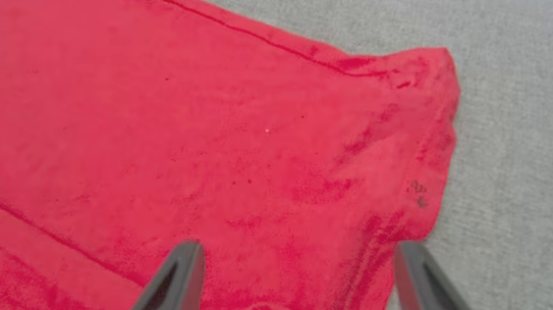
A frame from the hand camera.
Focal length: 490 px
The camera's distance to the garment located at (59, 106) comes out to 228 mm.
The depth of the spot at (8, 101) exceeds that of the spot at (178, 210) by 36 mm.
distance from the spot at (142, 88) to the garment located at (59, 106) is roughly 38 mm
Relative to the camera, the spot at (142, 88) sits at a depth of 236 mm.
